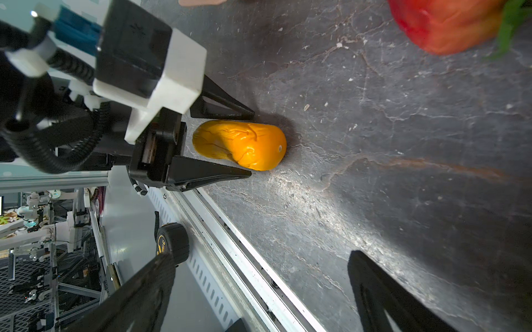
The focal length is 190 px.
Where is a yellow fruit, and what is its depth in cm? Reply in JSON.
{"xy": [252, 144], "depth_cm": 17.2}
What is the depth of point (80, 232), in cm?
100.7
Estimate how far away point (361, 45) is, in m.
0.15
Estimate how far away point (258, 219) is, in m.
0.21
